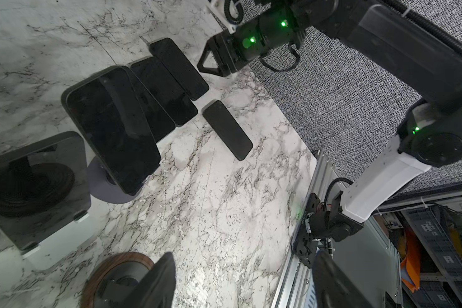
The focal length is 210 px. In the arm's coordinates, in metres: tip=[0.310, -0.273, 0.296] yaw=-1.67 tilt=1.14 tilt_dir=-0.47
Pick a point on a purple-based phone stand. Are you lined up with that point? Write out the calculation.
Purple-based phone stand: pixel (100, 185)
Going straight down, the gripper lands at: (113, 274)
Error right in the picture ≈ -0.045 m
Error up in the picture ≈ 0.109 m
Picture right, in the arm's axes = (cos(yaw), sin(yaw)) = (cos(-1.67), sin(-1.67)) = (-0.099, -0.995)
Picture up, in the arm's axes = (-sin(yaw), cos(yaw)) = (0.995, -0.099)
Move = error right × picture right + error up × picture up = -0.045 × (-0.099, -0.995) + 0.109 × (0.995, -0.099) = (0.113, 0.034) m
New position = tip + move = (0.310, -0.273) + (0.113, 0.034) = (0.423, -0.239) m
Distance to move = √(0.113² + 0.034²) = 0.118 m
Lined up (within 0.02 m)? 0.118 ≥ 0.02, so no
